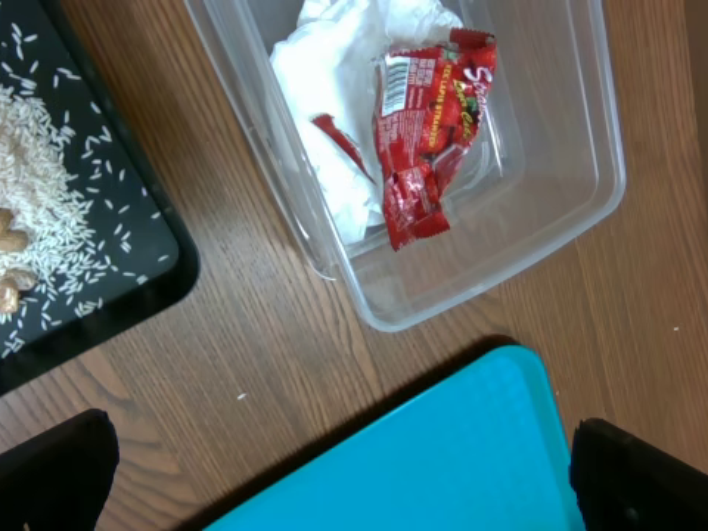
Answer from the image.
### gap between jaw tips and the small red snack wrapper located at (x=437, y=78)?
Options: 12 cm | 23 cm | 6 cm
23 cm

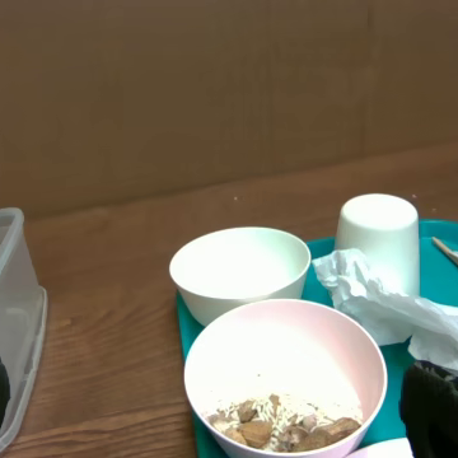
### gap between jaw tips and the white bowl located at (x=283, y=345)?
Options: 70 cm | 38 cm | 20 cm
20 cm

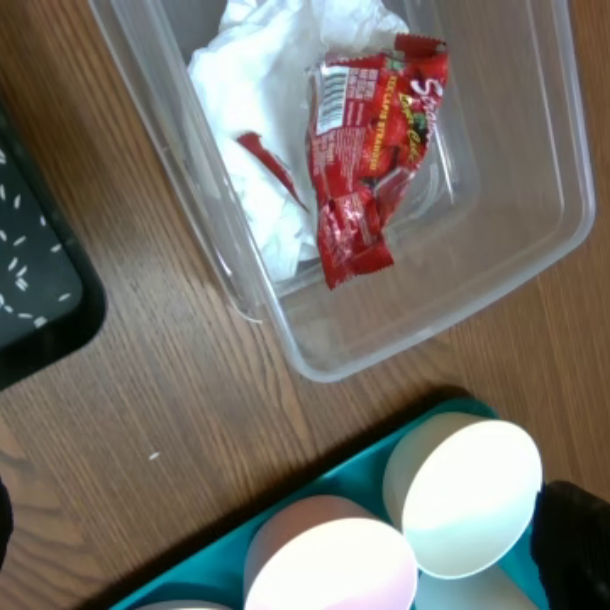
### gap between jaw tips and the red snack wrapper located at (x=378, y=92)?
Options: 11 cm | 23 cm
23 cm

